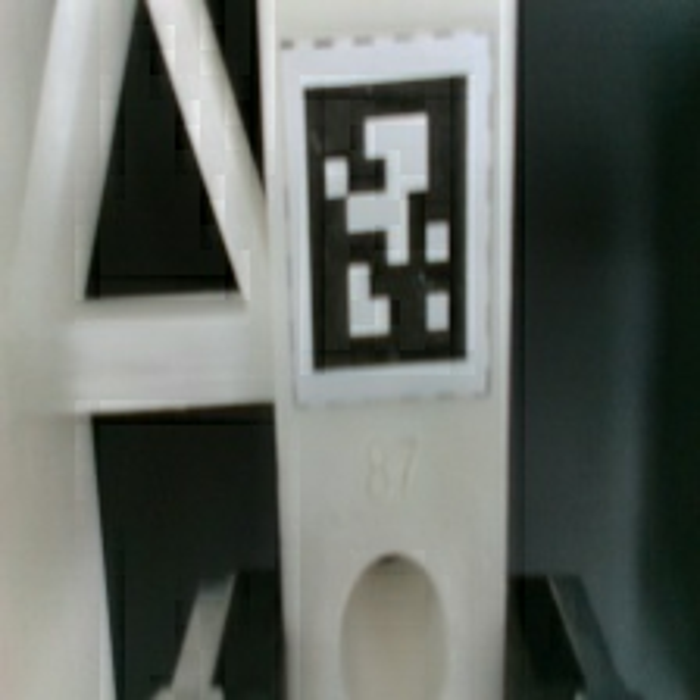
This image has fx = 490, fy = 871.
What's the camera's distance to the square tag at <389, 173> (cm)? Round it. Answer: It's 6 cm away.
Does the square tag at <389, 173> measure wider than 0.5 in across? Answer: Yes
